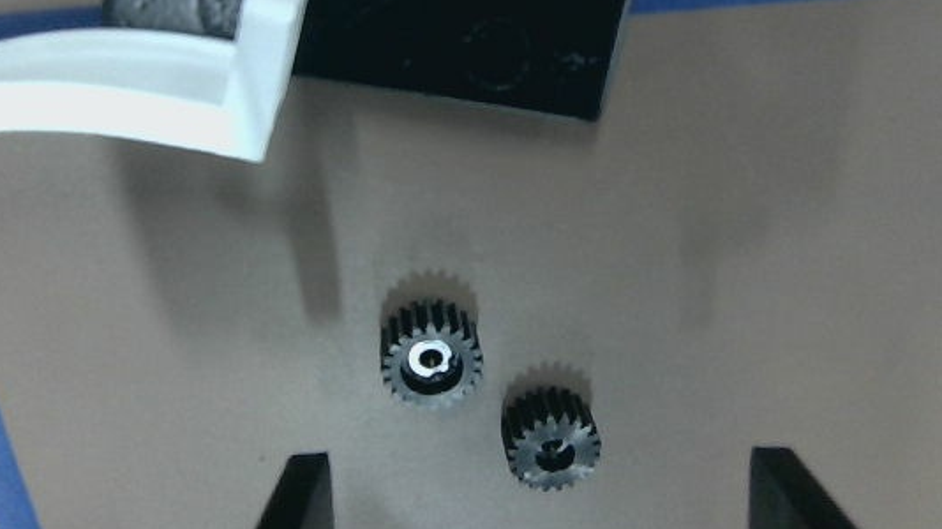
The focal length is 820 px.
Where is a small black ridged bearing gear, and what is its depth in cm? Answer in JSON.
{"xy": [427, 346], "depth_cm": 18.7}
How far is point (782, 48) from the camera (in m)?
0.178
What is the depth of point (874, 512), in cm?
23.5
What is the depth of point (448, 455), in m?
0.208
